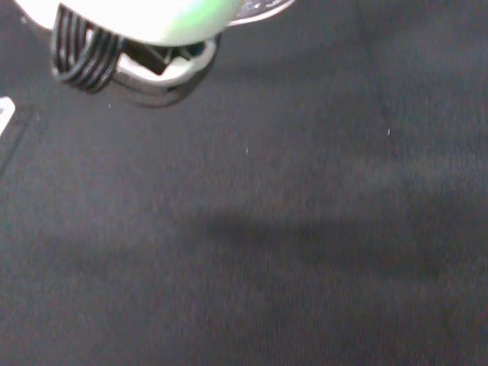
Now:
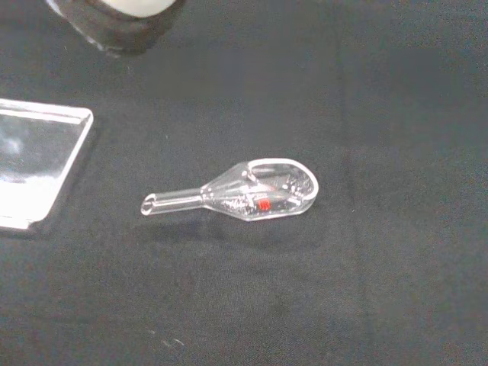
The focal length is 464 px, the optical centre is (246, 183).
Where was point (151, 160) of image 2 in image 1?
[86, 140]
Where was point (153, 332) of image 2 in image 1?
out of view
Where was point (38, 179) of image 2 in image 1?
out of view
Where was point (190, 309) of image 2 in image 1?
[129, 350]
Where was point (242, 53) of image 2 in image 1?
out of view
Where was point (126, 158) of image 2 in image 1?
[55, 147]
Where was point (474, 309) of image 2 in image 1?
out of view
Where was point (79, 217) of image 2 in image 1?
out of view
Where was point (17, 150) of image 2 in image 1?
out of view
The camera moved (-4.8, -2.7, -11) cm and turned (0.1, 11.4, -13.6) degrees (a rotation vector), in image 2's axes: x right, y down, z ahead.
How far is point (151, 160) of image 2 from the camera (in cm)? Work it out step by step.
Same point in image 1: (86, 140)
Lens distortion: small
With the camera's turn undone = (86, 140) rotated by (-0.1, -11.4, 13.6) degrees = (-9, 85)
Shift in x = -9 - 151 = -160 px
Pixels from centre = -9 - 246 = -255 px
Depth = (focal length * move right - pixels from centre * move ahead) / shift = (464 * (-4.8) - (-255) * (-11)) / (-160) = (-2227.2 - 2805) / (-160) = -5032.2 / (-160) = 31.5 cm
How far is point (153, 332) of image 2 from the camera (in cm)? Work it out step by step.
Same point in image 1: out of view, so can't triangulate
Depth by eye: about 24.0 cm
